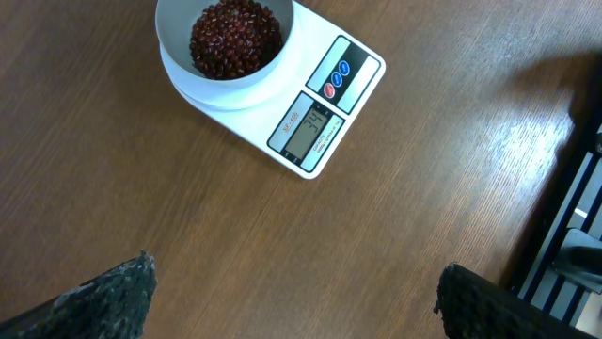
can u tell if the display at <314, 121> is left or right of gripper
Tell me briefly. The display at <314, 121>? right.
side-to-side offset of the scale at <293, 117> from fingertips
(in millimetres) Tell me briefly. About 7 millimeters to the left, I think.
How far must the end effector move forward until its tips are level with the display at <314, 121>? (in millimetres) Tell me briefly. Around 235 millimeters to go.
How far should the end effector advance along its axis to be level with the scale at <293, 117>? (in millimetres) Tell me briefly. Looks like 235 millimeters.
